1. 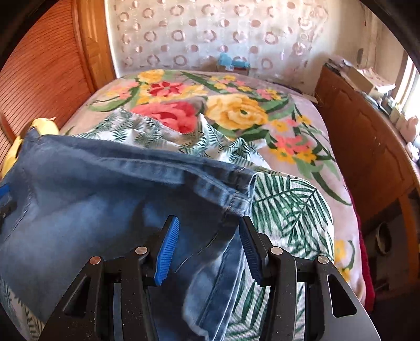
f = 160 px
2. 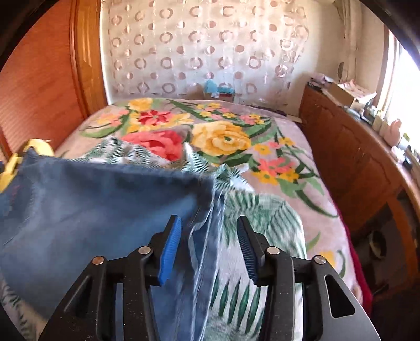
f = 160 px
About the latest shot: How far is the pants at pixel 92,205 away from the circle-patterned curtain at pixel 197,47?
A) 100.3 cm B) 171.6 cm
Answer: B) 171.6 cm
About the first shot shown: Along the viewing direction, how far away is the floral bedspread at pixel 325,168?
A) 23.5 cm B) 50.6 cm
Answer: B) 50.6 cm
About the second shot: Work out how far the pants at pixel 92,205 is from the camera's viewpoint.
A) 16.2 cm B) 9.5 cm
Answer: A) 16.2 cm
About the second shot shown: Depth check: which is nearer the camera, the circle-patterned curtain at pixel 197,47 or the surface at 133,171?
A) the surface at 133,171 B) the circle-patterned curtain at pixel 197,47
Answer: A) the surface at 133,171
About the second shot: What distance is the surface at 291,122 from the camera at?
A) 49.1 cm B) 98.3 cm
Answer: B) 98.3 cm
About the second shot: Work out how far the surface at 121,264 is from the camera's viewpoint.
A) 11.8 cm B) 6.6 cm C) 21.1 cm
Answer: B) 6.6 cm
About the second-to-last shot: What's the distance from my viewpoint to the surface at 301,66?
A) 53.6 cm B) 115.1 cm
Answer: B) 115.1 cm
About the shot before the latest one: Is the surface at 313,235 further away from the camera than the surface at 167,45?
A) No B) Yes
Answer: A) No
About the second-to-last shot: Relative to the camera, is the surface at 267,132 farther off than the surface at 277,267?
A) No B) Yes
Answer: B) Yes
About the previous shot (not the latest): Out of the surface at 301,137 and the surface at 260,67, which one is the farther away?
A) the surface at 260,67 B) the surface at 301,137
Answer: A) the surface at 260,67
